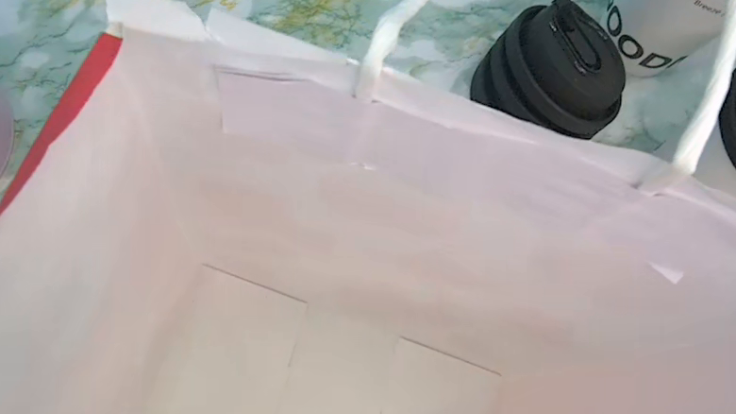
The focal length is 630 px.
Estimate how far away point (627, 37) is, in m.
0.442
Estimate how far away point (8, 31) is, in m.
0.426
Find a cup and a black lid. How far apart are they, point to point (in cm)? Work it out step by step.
Cup: pixel (664, 14), depth ≈ 40.5 cm
Black lid: pixel (551, 69), depth ≈ 39.1 cm
Gap in the image plane ≈ 8.5 cm
Depth gap = 40.5 - 39.1 = 1.4 cm
Total distance = sqrt(gap in the image plane^2 + depth gap^2) = sqrt(8.5^2 + 1.4^2) = 8.6 cm
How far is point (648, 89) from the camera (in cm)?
46.7
